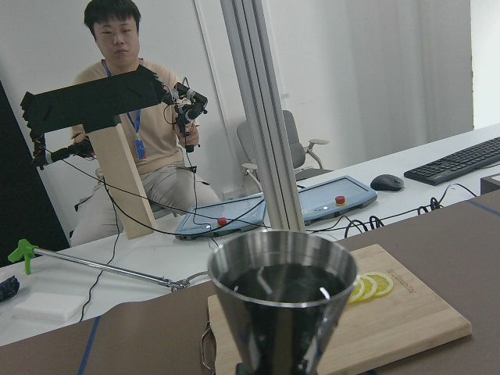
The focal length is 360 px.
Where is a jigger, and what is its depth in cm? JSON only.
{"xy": [278, 332], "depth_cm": 19.4}
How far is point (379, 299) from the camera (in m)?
0.54
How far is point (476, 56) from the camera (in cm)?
205.0
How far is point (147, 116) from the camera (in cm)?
169.5
